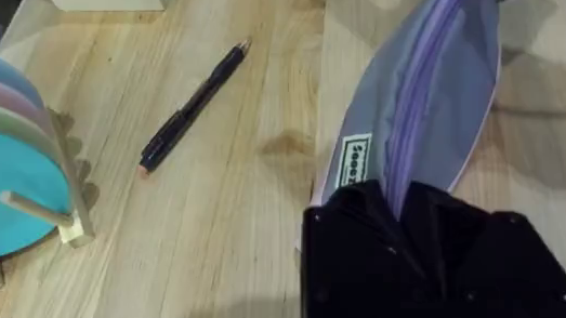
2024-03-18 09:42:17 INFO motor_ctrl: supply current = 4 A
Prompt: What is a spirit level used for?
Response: A spirit level is used to check whether a surface is perfectly horizontal or vertical.

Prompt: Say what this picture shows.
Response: It shows a gripper at a gray and purple pouch, with a pen and a rack of colorful plates nearby.

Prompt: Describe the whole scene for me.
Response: A dark pen lies on a light tabletop, with a gray zippered pouch with a purple zipper to its right. At the left edge, colorful round plates stand in a wooden rack. Black gripper parts are at the bottom right, by the near end of the pouch.

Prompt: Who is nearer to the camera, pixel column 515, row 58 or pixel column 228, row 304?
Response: pixel column 228, row 304

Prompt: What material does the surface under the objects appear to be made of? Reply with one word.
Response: Wood

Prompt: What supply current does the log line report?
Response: The log line reports a supply current of 4 A.

